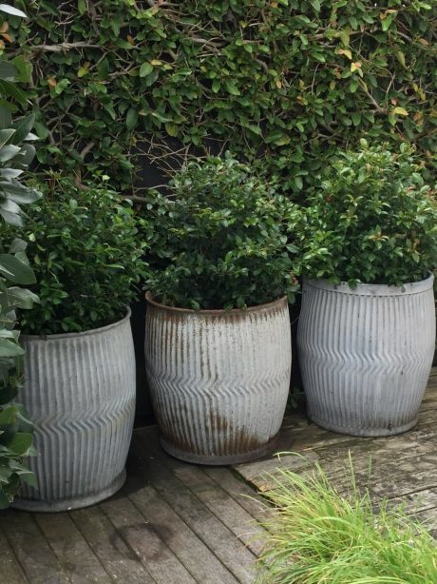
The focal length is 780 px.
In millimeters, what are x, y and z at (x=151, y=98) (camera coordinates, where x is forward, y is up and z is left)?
(3596, 892, 309)

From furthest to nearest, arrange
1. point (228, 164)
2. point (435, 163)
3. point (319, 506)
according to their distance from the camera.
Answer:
1. point (435, 163)
2. point (228, 164)
3. point (319, 506)

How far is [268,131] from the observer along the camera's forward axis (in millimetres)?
3889

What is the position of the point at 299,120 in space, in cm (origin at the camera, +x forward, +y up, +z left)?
(391, 86, -41)

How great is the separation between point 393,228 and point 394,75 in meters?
1.07

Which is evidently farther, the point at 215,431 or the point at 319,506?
the point at 215,431

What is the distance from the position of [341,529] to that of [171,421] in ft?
3.93

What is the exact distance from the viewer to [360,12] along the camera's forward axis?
3.94 metres

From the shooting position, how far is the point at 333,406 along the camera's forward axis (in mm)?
3676

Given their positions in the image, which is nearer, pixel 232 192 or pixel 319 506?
pixel 319 506

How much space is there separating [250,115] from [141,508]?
6.32 feet

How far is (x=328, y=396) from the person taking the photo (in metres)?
3.67

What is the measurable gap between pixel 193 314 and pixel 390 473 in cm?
106

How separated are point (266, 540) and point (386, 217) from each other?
1569mm

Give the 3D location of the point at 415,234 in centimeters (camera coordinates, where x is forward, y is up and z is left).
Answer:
(352, 26, -89)

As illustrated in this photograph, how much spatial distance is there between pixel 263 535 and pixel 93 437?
731 mm

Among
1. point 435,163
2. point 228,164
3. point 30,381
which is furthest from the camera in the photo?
point 435,163

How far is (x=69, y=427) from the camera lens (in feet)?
9.50

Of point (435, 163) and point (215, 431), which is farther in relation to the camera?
point (435, 163)

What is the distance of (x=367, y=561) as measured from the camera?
83.0 inches

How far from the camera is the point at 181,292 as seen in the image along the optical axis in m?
3.33

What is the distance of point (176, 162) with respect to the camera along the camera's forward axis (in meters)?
3.72

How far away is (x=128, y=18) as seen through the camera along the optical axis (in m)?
3.44
